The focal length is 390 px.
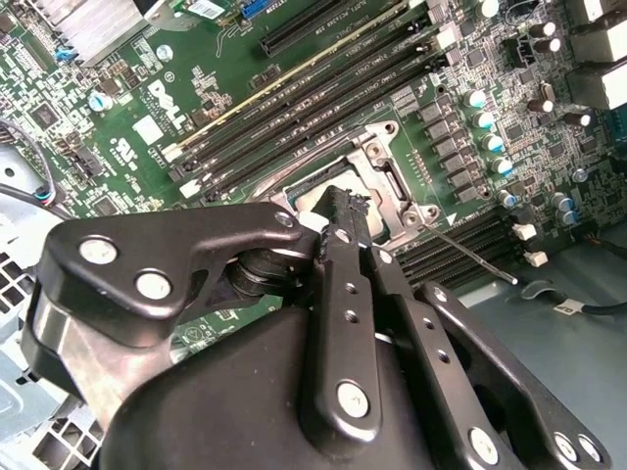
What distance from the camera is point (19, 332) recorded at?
0.185m

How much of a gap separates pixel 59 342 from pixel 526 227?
0.219m

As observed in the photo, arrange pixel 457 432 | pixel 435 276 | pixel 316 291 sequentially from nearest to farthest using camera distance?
1. pixel 457 432
2. pixel 316 291
3. pixel 435 276

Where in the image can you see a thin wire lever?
[477,259]

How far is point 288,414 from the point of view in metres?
0.064

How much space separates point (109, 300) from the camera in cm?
6.5

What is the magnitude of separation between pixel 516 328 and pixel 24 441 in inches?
11.03

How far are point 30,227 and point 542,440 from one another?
298 mm

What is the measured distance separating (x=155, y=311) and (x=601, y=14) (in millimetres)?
221

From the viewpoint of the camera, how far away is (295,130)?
0.210 meters

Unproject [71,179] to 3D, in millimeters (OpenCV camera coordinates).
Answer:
(-143, -32, 227)

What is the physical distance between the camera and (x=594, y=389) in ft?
0.546

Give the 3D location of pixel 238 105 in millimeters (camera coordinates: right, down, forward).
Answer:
(-39, -68, 207)

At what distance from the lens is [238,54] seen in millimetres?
198

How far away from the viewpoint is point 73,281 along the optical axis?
0.215ft

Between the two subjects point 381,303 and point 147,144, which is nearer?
point 381,303

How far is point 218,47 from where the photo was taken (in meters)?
0.197
